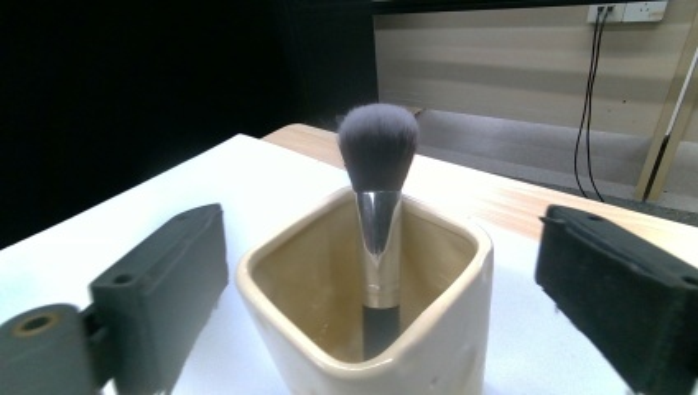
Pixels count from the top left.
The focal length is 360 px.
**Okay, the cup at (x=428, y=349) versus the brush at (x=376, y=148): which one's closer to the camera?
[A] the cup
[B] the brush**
[A] the cup

